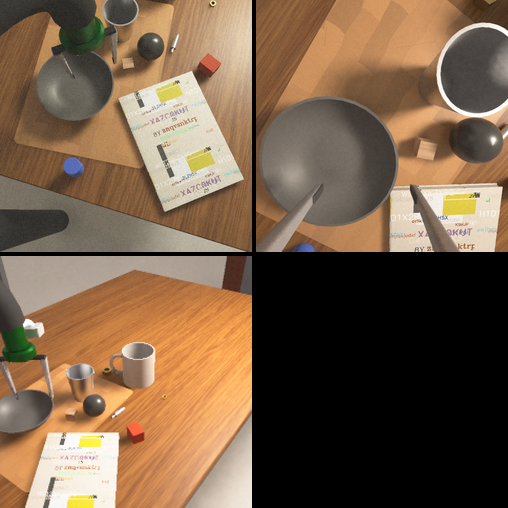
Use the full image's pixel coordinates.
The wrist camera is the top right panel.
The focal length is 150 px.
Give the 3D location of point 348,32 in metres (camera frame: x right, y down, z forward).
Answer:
(-0.041, -0.117, 0.182)

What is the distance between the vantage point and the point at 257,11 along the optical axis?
0.573 ft

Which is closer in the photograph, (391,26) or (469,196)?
(391,26)

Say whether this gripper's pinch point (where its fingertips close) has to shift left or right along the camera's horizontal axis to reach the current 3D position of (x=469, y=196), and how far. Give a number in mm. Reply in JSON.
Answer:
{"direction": "right", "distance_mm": 140}

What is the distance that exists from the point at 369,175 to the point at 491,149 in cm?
14.8

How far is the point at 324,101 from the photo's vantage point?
158 mm

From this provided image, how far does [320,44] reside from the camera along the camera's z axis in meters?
0.182

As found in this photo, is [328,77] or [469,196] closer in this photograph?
[328,77]

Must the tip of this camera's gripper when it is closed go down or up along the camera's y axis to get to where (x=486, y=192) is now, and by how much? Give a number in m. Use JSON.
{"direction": "down", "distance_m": 0.042}

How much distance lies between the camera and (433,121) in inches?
8.08

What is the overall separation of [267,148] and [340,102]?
96 mm

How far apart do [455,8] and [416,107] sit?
0.437 ft

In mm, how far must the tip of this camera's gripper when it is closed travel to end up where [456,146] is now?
114

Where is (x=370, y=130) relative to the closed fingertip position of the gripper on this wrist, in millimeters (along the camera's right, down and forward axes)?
(-1, -48, 56)

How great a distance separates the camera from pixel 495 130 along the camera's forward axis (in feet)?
0.519

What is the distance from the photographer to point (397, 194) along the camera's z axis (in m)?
0.206

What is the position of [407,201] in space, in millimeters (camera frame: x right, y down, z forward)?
(36, 107, 208)

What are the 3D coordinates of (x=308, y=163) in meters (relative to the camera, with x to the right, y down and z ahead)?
(-0.099, 0.050, 0.198)

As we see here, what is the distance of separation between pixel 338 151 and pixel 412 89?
131 millimetres

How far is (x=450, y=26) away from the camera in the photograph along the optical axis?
0.188m

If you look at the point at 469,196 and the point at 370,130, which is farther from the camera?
the point at 469,196

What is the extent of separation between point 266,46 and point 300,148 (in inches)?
5.25

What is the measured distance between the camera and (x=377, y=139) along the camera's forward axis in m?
0.187

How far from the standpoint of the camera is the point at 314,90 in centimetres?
19.0

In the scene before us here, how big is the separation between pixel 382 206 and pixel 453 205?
0.104m
